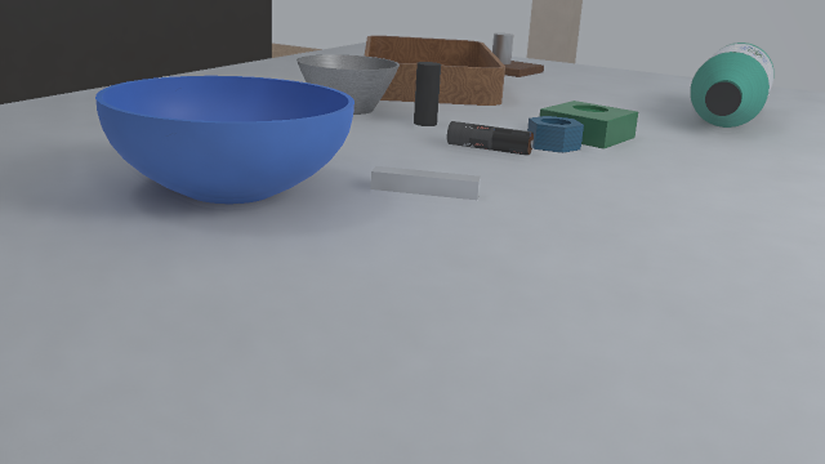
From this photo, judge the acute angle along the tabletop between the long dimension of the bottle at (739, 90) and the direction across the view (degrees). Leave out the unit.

66

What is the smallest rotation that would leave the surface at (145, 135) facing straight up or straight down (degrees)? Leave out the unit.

80

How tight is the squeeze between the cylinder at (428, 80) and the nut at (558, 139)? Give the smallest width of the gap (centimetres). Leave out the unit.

8.6

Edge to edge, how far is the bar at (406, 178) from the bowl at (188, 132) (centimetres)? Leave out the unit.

2.8

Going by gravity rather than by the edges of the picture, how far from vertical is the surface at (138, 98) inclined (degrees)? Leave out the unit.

9

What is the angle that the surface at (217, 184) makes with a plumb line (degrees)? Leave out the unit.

48

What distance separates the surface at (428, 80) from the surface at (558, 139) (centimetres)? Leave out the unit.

12.7

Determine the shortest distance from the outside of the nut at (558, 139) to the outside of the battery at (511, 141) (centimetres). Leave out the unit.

1.3

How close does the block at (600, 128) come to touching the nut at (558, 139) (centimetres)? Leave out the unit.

0.4

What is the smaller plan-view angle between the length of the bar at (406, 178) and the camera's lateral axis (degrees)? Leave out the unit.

9

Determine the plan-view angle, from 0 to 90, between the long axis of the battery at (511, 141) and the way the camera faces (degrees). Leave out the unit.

70

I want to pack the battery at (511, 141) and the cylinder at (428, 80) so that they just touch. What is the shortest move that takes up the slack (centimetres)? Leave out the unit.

5.6

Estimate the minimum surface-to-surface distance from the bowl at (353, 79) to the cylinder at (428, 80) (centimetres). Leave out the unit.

2.8

